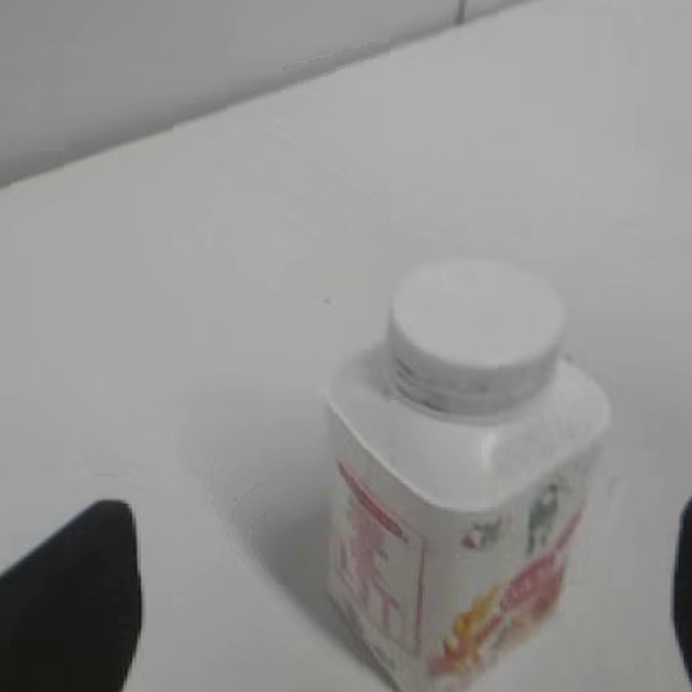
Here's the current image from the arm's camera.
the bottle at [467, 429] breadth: 2.5 in
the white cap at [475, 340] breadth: 1.4 in
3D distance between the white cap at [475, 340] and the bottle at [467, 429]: 0.8 in
